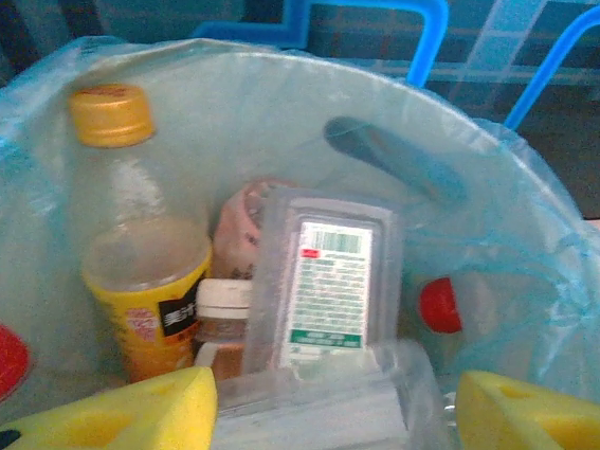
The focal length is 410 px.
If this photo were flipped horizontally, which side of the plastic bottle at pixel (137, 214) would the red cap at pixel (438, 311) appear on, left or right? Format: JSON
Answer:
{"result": "left"}
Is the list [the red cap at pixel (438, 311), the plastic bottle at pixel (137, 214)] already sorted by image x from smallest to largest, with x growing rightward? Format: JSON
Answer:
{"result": "no"}
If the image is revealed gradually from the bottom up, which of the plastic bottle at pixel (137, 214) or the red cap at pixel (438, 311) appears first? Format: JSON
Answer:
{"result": "the red cap"}
